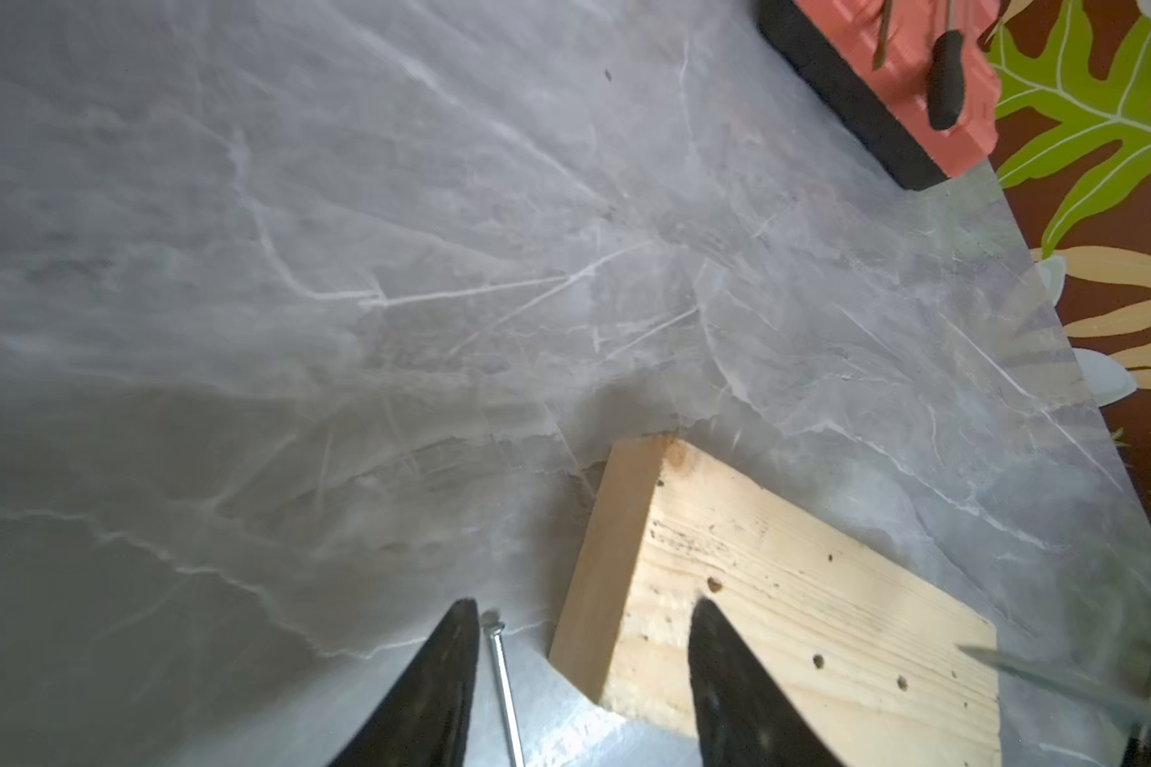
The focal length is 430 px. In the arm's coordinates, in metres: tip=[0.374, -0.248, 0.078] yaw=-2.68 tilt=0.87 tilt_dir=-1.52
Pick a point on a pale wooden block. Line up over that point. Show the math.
Pale wooden block: pixel (690, 533)
Where the gripper would land: (500, 592)
Offset right in the image ≈ 0.051 m
Offset up in the image ≈ 0.018 m
Image right, in the arm's axes = (cos(yaw), sin(yaw)) = (cos(-2.68), sin(-2.68)) = (-0.895, -0.445)
Image up, in the arm's axes = (-sin(yaw), cos(yaw)) = (0.445, -0.895)
Move = offset right · image right + offset up · image up = 0.051 · (-0.895, -0.445) + 0.018 · (0.445, -0.895) = (-0.038, -0.039) m
New position = tip + move = (0.374, -0.248) + (-0.038, -0.039) = (0.336, -0.287) m
Distance to move = √((-0.038)² + (-0.039)²) = 0.054 m
Already lined up (within 0.02 m)? 0.054 ≥ 0.02, so no
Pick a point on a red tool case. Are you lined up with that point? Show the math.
Red tool case: pixel (823, 33)
Where the gripper would land: (500, 592)
Offset right in the image ≈ 0.190 m
Offset up in the image ≈ 0.312 m
Image right, in the arm's axes = (cos(yaw), sin(yaw)) = (cos(-2.68), sin(-2.68)) = (-0.895, -0.445)
Image up, in the arm's axes = (-sin(yaw), cos(yaw)) = (0.445, -0.895)
Move = offset right · image right + offset up · image up = 0.190 · (-0.895, -0.445) + 0.312 · (0.445, -0.895) = (-0.031, -0.364) m
New position = tip + move = (0.374, -0.248) + (-0.031, -0.364) = (0.343, -0.612) m
Distance to move = √((-0.031)² + (-0.364)²) = 0.365 m
Lined up (within 0.02 m)? 0.365 ≥ 0.02, so no
